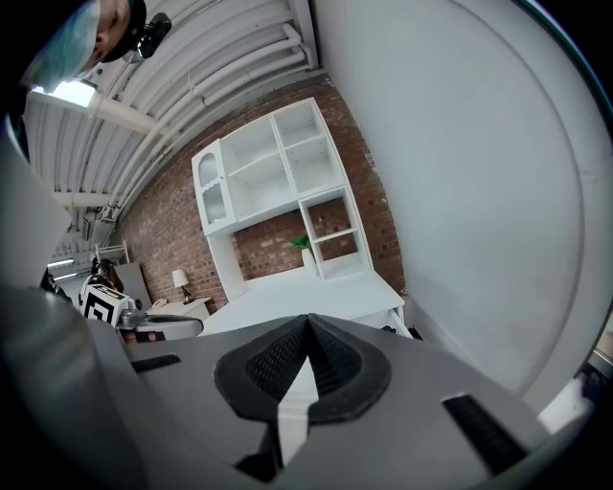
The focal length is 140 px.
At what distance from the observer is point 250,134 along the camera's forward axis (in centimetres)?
90.2

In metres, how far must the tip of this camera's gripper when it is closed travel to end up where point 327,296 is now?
0.610

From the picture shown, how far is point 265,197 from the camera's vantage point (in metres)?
1.090

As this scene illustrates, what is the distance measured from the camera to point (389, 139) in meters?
0.673

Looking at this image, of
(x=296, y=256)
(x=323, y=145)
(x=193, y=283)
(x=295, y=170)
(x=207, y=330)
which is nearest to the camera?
(x=207, y=330)

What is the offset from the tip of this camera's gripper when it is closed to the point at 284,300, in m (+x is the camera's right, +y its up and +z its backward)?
(-0.125, -0.260, -0.677)

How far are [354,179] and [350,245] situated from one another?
0.518 m

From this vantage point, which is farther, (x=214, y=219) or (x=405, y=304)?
(x=405, y=304)

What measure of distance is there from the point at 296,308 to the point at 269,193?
863 millimetres

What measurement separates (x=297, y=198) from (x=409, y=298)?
3.843ft

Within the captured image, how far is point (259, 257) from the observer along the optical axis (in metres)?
1.235

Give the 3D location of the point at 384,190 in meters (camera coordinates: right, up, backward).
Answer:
(0.590, 0.418, -1.011)

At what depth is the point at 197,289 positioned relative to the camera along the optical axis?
1424 millimetres

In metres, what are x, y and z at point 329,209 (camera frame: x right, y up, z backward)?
(0.165, 0.274, -1.085)

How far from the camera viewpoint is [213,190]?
88.1cm

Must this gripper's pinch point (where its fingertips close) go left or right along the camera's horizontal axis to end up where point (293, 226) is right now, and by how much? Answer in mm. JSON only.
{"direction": "left", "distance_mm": 112}

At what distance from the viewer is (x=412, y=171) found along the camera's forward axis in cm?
60.5

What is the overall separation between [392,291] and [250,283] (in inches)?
43.44

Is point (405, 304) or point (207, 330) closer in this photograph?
point (207, 330)

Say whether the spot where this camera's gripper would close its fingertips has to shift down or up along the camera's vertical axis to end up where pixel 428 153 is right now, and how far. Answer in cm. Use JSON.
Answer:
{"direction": "up", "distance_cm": 43.5}

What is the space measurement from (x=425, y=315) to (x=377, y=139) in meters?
1.263

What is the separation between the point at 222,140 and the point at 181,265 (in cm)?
150.4

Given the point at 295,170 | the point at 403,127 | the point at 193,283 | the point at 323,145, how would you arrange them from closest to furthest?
the point at 403,127
the point at 323,145
the point at 295,170
the point at 193,283

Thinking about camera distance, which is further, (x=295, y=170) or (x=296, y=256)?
(x=296, y=256)

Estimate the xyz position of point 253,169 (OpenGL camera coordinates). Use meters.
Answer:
(-0.378, 0.515, -0.896)

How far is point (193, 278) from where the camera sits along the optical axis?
1417 millimetres

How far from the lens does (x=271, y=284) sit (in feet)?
3.795
